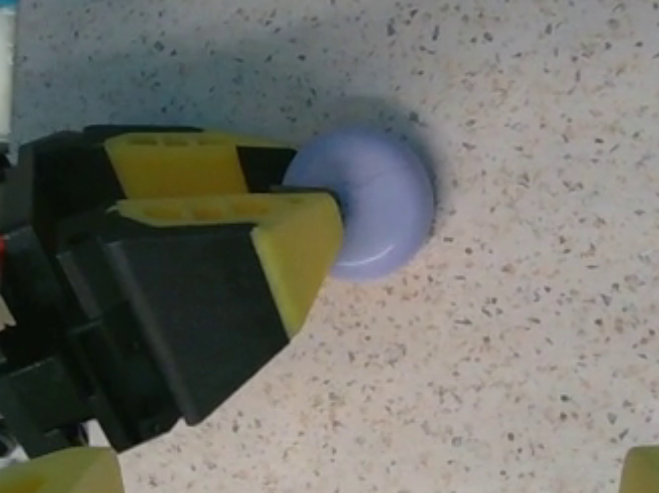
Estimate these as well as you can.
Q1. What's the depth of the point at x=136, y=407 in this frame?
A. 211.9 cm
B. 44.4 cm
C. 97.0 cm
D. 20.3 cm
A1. D

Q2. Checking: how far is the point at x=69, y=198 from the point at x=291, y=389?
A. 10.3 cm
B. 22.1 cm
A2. A

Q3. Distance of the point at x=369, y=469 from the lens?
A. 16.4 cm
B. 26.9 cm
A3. B

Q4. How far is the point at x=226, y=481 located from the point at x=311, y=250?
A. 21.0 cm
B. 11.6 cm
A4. B

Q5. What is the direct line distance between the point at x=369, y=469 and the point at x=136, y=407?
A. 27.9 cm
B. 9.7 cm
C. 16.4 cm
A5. B

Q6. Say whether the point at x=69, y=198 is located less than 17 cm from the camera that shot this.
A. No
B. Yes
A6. A

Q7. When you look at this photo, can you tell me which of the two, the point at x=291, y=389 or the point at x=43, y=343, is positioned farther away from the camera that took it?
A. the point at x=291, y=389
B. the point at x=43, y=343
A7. A

